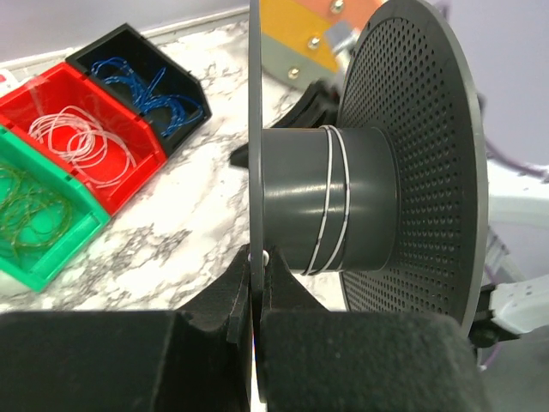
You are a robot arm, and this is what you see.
Prompt: How much reach is still needed along the approach axis to get level with the green plastic bin at [37, 269]?
Response: roughly 4.4 inches

Prompt: How far do the fingertips need to slide left or right to match up with the green plastic bin at [37, 269]?
Response: 10.6 inches to the left

